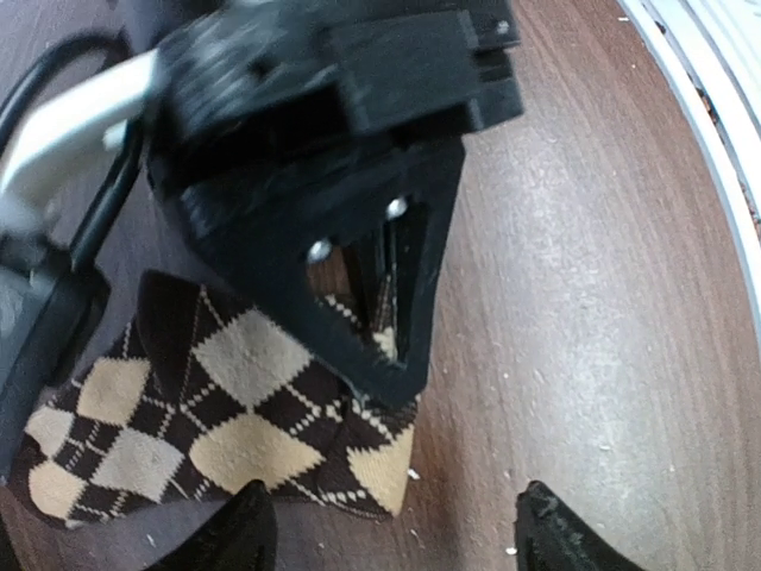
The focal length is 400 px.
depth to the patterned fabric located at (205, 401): 13.9 centimeters.
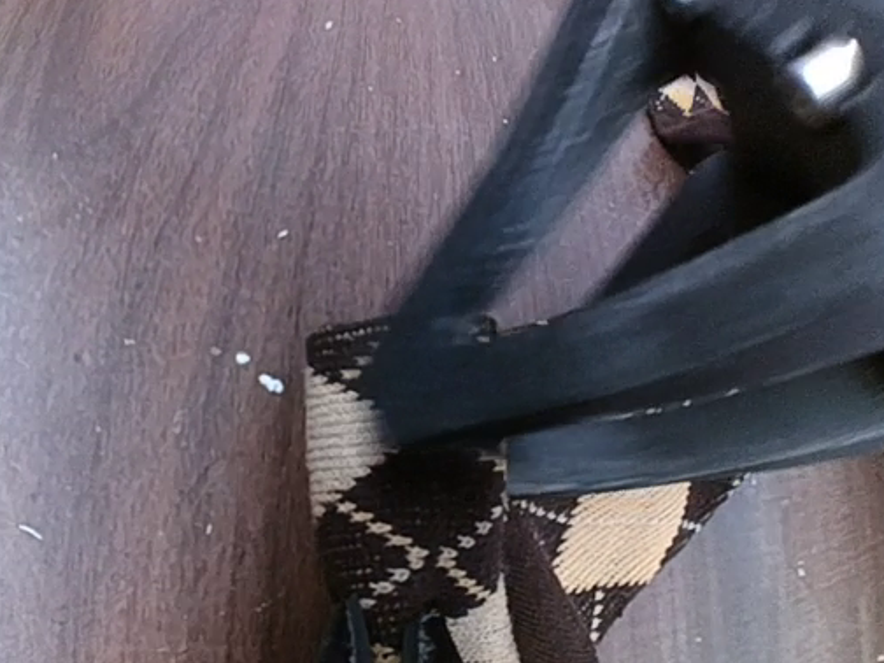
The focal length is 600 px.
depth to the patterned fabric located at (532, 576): 10.4 centimeters.
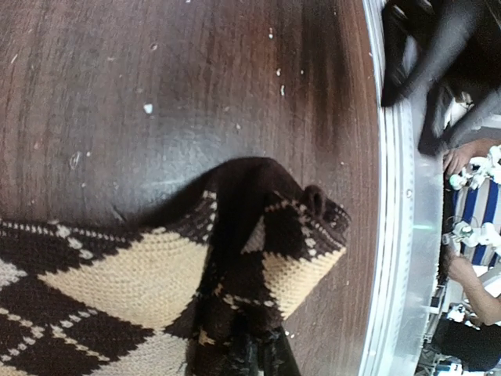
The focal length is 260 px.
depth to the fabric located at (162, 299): 7.1 centimeters.
